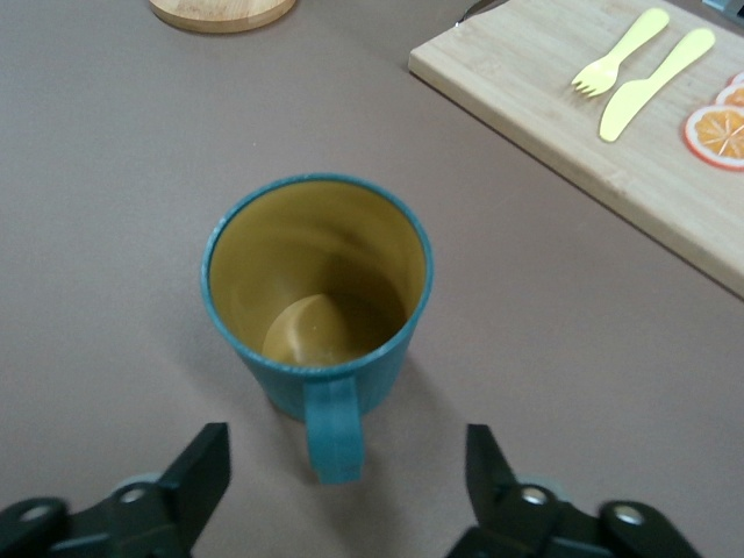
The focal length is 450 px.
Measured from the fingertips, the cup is 10.0 cm away.
